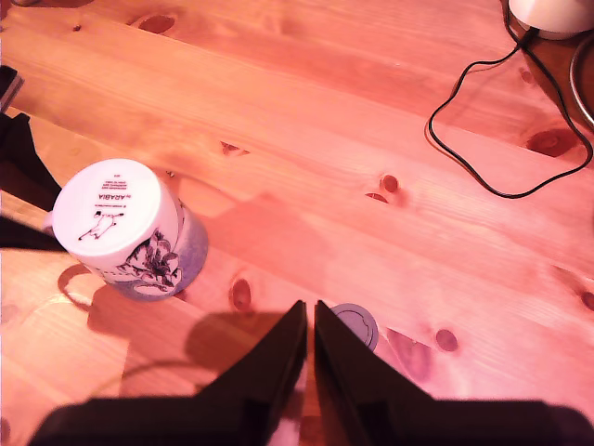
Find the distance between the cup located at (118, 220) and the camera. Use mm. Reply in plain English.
The z-distance from the camera to the cup located at (118, 220) is 267 millimeters.
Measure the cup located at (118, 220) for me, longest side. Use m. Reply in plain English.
The longest visible dimension of the cup located at (118, 220) is 0.11 meters.
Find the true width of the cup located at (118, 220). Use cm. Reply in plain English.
The cup located at (118, 220) is roughly 7 centimeters across.
